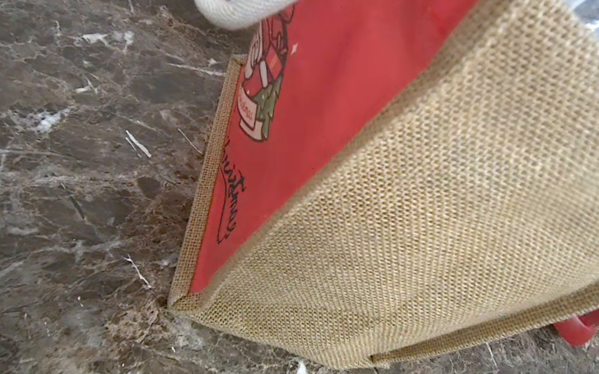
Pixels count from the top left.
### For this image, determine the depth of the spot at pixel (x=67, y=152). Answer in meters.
0.267

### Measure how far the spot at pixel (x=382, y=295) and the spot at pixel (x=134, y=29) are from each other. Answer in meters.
0.311

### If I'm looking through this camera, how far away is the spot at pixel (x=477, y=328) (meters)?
0.198

